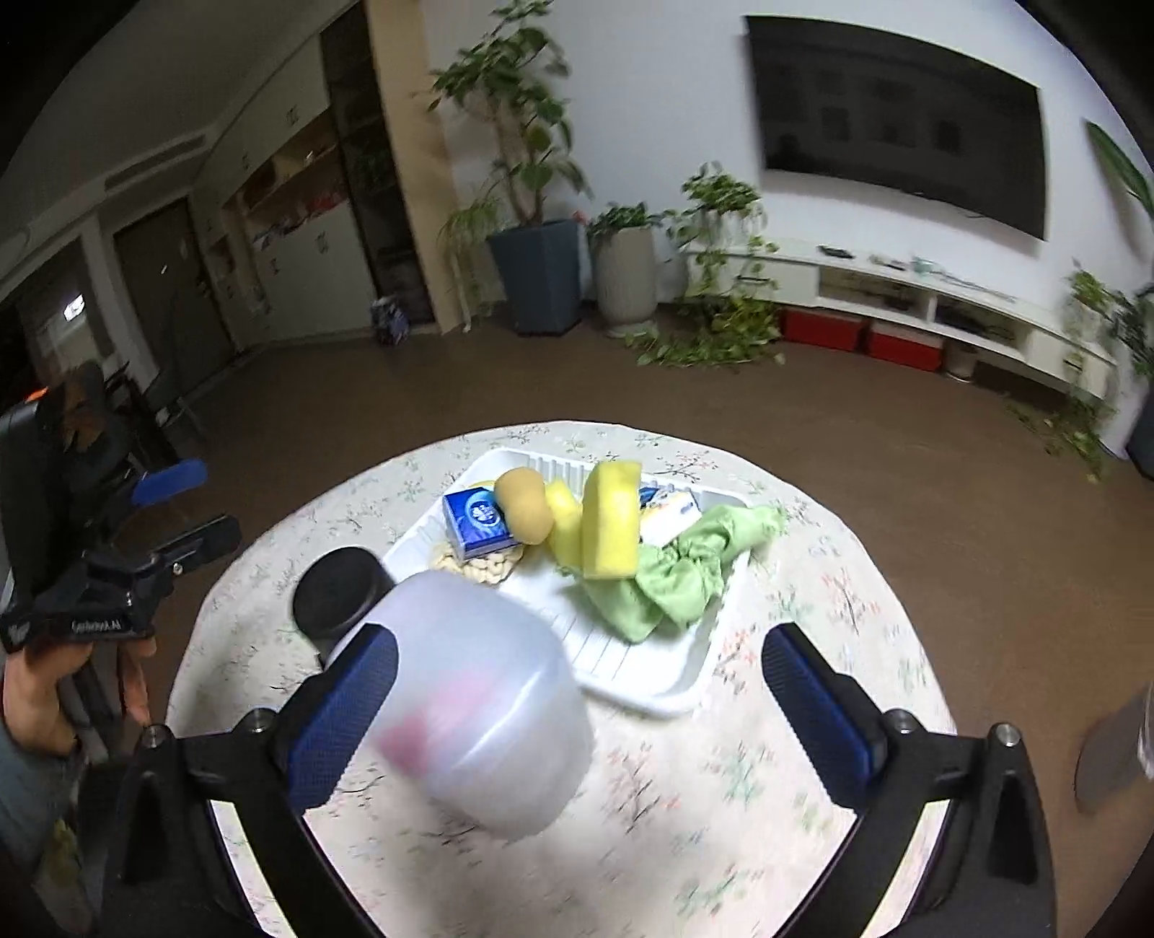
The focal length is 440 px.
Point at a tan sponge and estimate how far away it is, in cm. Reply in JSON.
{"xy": [523, 502], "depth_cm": 31.9}
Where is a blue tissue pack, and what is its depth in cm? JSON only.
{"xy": [477, 522], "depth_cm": 33.3}
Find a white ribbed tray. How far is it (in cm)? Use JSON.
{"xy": [686, 679], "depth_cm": 25.9}
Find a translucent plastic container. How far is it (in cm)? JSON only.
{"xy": [475, 692], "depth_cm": 16.0}
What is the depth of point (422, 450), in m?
0.528
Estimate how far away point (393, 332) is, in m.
2.349
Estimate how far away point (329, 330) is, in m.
2.813
